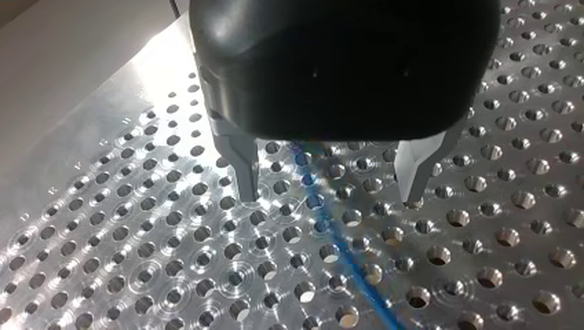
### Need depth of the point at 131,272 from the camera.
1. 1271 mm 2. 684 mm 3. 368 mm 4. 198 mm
4. 198 mm

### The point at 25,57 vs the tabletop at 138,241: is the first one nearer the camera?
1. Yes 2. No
2. No

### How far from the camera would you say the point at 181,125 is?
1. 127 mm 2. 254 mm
2. 254 mm

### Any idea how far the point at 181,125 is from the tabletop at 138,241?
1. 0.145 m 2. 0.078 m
2. 0.078 m

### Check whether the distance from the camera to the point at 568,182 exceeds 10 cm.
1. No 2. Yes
2. Yes

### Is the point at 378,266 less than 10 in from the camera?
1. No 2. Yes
2. Yes

